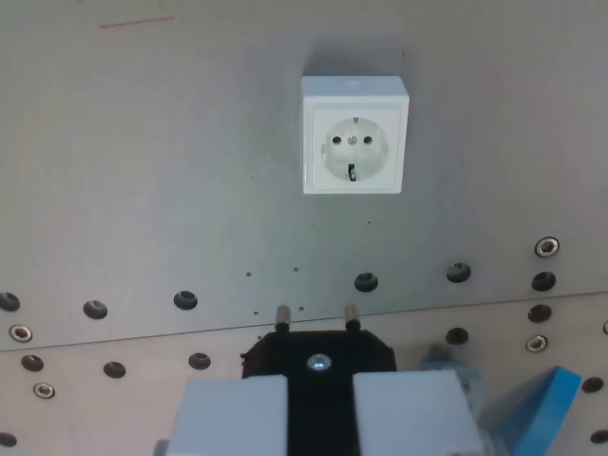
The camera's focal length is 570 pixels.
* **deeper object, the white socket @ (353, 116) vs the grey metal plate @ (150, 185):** the grey metal plate
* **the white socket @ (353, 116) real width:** 6.0 cm
